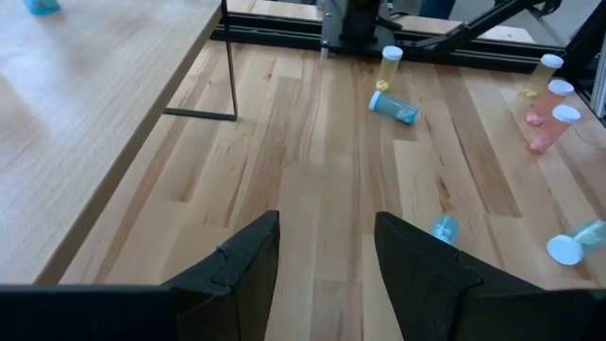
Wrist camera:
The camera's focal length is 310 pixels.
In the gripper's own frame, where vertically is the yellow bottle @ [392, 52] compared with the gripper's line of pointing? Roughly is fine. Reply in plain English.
Relative to where the jaws point in the wrist view, the yellow bottle @ [392, 52] is 68 mm up.

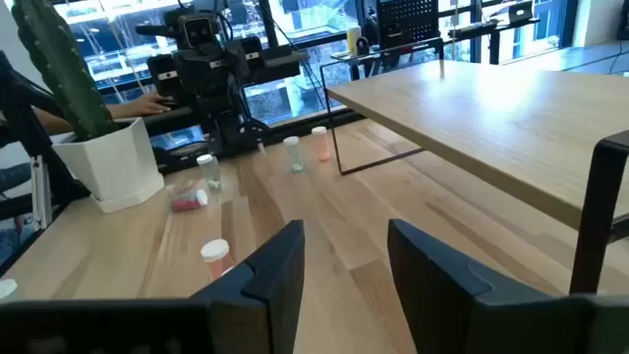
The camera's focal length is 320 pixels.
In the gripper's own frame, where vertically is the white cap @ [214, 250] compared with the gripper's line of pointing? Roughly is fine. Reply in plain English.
Relative to where the jaws point in the wrist view, the white cap @ [214, 250] is 116 mm down.

